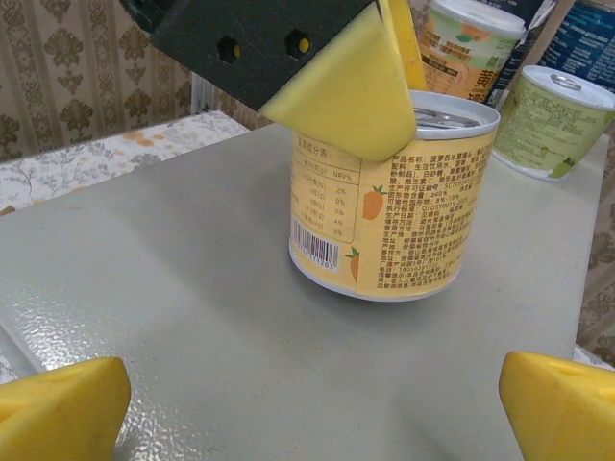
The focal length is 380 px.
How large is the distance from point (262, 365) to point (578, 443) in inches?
3.41

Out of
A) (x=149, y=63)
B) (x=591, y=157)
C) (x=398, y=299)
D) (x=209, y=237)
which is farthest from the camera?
(x=149, y=63)

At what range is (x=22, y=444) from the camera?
0.06 m

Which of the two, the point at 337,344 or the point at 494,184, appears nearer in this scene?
the point at 337,344

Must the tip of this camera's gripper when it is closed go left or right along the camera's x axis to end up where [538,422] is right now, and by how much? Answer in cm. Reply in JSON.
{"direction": "right", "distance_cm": 4.7}

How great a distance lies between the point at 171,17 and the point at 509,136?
11.04 inches

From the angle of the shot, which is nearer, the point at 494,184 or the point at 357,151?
the point at 357,151

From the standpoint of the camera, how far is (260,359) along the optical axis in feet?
0.41

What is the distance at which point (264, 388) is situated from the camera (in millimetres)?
119

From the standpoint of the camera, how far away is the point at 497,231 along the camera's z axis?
0.22 m

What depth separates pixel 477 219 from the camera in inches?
8.92

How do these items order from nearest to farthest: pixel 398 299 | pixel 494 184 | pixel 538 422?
pixel 538 422 → pixel 398 299 → pixel 494 184

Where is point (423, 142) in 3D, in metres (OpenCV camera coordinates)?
(0.031, -0.024, 0.102)

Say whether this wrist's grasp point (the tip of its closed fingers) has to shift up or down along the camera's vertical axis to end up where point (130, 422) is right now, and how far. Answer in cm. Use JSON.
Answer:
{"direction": "down", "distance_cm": 1.7}

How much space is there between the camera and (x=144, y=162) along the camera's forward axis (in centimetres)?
75.6

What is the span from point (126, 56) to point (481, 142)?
2.954ft

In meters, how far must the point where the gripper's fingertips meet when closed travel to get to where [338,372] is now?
0.04

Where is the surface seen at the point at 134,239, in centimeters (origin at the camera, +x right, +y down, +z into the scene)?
(-7.1, 0.4, 15.1)

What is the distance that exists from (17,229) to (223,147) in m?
0.11

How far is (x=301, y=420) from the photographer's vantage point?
0.11 m

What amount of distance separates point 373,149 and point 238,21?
0.04m

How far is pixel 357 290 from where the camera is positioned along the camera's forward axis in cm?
13.1

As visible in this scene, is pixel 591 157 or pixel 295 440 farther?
pixel 591 157

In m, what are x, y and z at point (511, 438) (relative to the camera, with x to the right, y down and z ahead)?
(0.068, 0.070, 0.125)

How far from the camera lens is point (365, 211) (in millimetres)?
115

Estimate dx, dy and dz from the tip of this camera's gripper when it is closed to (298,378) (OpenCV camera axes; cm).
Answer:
(-0.5, 1.4, 3.1)

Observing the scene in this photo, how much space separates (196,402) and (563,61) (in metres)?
0.38
